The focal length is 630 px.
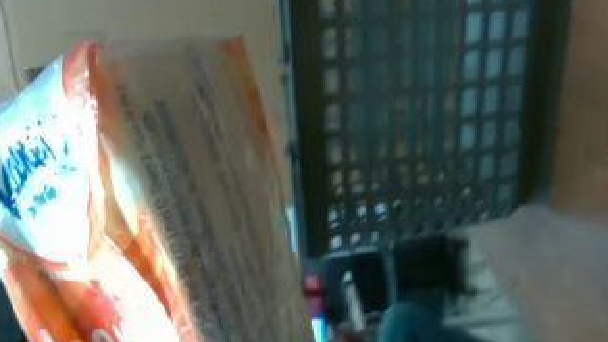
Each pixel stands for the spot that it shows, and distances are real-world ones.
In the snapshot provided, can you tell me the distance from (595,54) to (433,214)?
218mm

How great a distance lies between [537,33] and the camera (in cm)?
63.4

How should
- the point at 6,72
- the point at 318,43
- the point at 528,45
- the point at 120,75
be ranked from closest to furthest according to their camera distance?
the point at 120,75 < the point at 318,43 < the point at 528,45 < the point at 6,72

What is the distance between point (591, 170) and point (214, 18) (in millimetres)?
573

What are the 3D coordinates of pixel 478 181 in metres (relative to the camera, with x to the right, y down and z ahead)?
(0.185, 0.012, 0.683)

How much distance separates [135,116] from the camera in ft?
0.251

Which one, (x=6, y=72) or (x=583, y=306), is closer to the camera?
(x=583, y=306)

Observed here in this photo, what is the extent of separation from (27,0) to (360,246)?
0.600 m

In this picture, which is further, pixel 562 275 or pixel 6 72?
pixel 6 72

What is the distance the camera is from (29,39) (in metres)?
0.910

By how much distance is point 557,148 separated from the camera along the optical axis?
2.194 feet

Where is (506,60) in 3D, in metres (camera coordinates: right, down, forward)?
(0.198, -0.107, 0.638)

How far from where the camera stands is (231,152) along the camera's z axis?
85mm

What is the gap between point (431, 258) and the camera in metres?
3.624

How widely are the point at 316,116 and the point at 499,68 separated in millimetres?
188

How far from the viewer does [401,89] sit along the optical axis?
0.626 m

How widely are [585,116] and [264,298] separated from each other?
58.6 centimetres

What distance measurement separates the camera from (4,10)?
0.889m

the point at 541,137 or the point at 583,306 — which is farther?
the point at 541,137

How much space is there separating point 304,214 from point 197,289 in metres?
0.577

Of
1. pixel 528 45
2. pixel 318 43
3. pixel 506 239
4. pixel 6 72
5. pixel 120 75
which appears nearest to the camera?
pixel 120 75

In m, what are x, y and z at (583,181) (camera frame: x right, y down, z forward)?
(0.266, 0.011, 0.614)

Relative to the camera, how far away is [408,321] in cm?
239.7
